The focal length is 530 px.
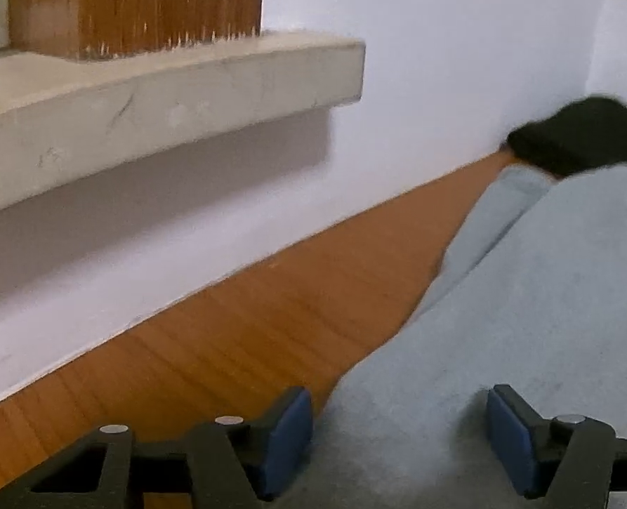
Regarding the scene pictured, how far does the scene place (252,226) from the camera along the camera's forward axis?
0.250 metres

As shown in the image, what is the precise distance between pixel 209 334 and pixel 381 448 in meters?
0.093

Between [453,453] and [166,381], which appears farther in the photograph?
[166,381]

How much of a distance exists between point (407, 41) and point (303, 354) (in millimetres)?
190

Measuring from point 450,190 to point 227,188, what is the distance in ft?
0.587

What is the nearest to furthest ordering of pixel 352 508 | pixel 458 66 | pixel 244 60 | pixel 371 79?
pixel 352 508 → pixel 244 60 → pixel 371 79 → pixel 458 66

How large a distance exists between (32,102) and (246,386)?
12.4cm

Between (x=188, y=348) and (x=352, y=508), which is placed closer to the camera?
(x=352, y=508)

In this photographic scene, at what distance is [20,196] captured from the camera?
0.122m

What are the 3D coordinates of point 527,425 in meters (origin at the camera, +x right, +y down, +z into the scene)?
(0.046, 0.038, 0.104)

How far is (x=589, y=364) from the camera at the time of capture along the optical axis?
7.04 inches

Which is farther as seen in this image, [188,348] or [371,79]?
[371,79]

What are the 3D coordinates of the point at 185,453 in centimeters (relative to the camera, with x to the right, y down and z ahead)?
(-2.5, 3.7, 9.2)

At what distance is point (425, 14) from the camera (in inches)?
11.19

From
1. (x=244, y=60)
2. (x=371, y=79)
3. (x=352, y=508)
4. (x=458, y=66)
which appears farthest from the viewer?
(x=458, y=66)

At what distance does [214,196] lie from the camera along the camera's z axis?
0.741 feet

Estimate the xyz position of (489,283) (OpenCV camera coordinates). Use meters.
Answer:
(0.074, 0.012, 0.213)

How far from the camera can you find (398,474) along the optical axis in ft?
0.475

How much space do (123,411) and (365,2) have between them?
21.8 centimetres

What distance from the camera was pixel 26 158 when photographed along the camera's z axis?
0.120m

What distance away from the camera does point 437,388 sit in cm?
17.2

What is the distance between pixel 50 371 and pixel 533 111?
464 millimetres

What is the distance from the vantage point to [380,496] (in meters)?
0.139
